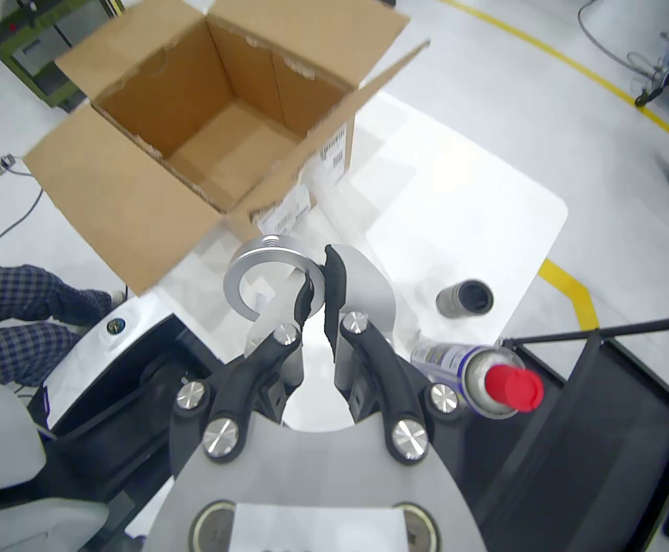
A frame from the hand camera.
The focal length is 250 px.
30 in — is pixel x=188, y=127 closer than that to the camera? yes
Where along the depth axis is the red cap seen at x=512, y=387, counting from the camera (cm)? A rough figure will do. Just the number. 19
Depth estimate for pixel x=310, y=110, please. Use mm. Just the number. 395
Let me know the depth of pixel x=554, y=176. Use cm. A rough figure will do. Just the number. 115
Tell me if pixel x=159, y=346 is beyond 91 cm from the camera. no
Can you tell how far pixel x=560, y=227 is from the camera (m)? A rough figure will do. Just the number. 0.42
